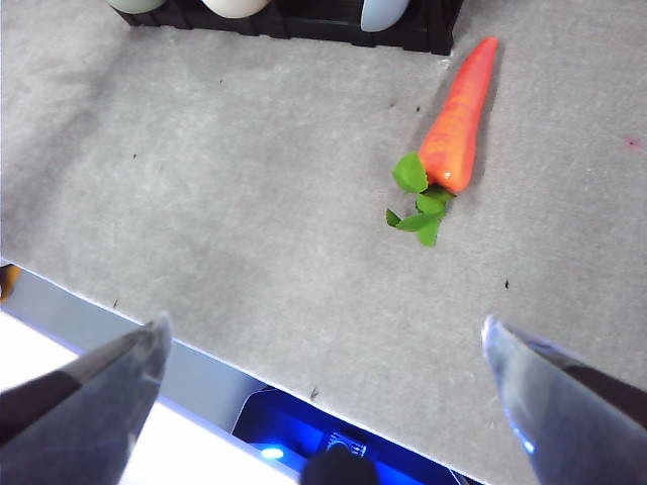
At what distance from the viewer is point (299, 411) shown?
3.333 ft

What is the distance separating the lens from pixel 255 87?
0.467 metres

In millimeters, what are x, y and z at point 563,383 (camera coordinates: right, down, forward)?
(50, 30, 98)

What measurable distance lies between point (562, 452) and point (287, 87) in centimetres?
41.7

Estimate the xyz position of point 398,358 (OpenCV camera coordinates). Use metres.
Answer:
(0.049, 0.086, 0.335)

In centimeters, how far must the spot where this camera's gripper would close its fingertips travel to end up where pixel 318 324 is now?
23.3

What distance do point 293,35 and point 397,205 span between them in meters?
0.226

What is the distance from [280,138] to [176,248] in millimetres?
144

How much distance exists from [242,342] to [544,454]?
30.4 centimetres

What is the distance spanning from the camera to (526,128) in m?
0.357

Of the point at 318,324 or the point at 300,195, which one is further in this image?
the point at 300,195

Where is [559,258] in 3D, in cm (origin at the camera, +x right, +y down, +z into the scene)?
(15.9, 1.2, 32.0)

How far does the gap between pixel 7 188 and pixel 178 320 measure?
319mm

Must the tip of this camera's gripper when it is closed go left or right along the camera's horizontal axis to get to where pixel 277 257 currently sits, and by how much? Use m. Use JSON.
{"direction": "left", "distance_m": 0.047}

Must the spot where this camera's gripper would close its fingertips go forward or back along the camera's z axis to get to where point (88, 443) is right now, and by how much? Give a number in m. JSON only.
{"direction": "back", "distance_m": 0.042}

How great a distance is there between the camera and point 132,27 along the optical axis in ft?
1.871

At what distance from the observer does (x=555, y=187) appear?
336 millimetres

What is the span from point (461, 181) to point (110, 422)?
0.287 metres

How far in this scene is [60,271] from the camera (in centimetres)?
47.4

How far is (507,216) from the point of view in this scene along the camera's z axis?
13.41 inches

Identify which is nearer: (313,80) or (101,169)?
(313,80)

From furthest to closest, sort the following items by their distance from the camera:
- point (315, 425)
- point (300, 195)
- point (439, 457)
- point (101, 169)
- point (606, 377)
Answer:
1. point (315, 425)
2. point (101, 169)
3. point (300, 195)
4. point (439, 457)
5. point (606, 377)

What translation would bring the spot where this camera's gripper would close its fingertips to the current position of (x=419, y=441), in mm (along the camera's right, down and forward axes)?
(60, 111, 179)

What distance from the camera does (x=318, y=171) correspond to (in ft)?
1.341

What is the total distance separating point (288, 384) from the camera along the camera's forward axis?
0.357 m

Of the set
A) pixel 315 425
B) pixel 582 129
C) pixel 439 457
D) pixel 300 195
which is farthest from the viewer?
pixel 315 425

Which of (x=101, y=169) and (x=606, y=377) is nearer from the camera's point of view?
(x=606, y=377)
